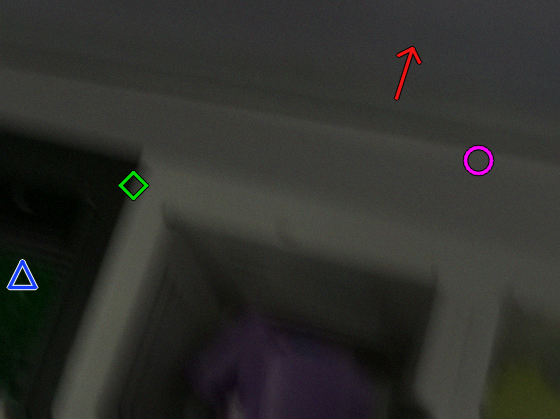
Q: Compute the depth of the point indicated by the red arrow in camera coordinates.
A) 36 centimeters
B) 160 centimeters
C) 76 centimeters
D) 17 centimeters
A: A) 36 centimeters
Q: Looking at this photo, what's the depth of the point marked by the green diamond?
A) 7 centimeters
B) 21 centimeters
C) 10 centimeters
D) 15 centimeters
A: B) 21 centimeters
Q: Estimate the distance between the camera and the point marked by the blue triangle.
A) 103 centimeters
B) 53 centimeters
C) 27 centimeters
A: C) 27 centimeters
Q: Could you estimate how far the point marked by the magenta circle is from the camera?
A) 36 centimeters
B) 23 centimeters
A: A) 36 centimeters
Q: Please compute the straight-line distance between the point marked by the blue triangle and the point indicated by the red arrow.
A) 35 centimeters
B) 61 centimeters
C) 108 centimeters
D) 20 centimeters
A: D) 20 centimeters
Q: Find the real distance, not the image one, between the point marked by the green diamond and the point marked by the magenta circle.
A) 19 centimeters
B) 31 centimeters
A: A) 19 centimeters
